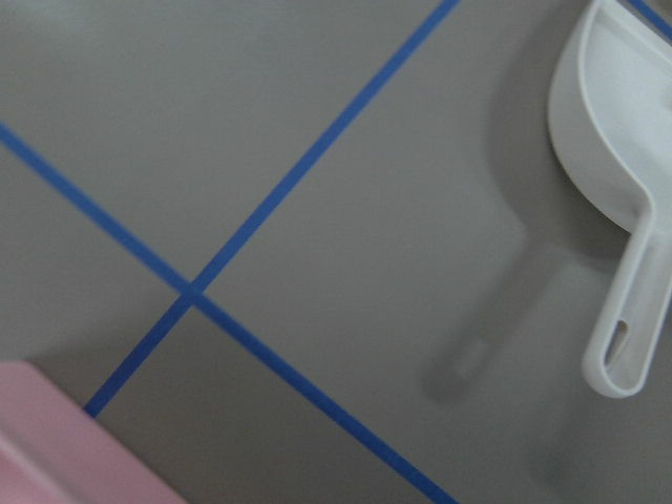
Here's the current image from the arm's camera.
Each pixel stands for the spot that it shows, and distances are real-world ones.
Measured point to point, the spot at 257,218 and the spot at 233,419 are 135 millimeters apart.
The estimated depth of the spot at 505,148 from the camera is 365 millimeters.
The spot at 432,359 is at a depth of 342 millimeters.
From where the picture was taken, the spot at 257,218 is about 338 millimeters away.
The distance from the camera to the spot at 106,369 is 316 millimeters.
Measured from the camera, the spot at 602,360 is 255 millimeters away.
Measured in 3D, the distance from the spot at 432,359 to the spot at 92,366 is 226 millimeters.
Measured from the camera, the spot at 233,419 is 322 millimeters away.
